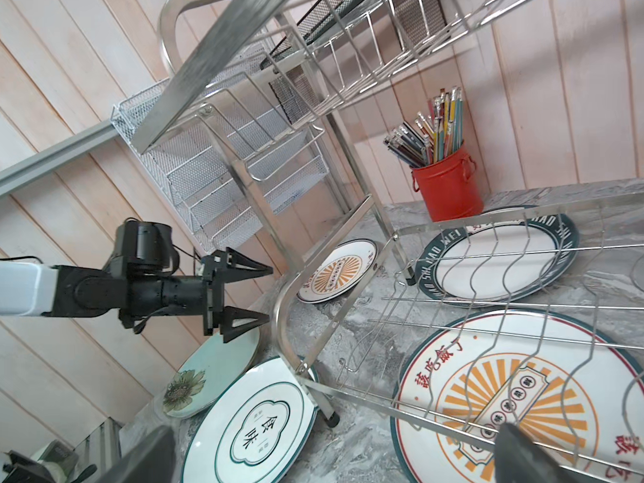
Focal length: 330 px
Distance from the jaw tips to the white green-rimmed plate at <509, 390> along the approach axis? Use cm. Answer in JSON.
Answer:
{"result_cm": 14.9}
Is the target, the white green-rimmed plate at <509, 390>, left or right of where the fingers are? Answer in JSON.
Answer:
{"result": "right"}
